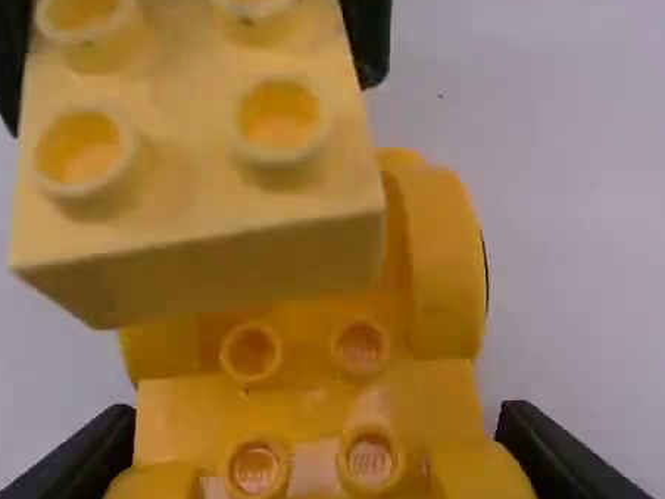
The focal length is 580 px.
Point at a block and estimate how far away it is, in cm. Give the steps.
Position in the image: (199, 177)
Opposite edges: (18, 156), (363, 108)
Size in the image = √((363 − 18)² + (156 − 108)²) = 348 px
Real size ≈ 3.1 cm
Distance from the camera = focal length × real size ÷ size in the image = 580 × 3.1 ÷ 348 = 5.2 cm
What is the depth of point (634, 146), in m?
0.138
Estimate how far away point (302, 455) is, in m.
0.074
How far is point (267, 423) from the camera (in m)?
0.076
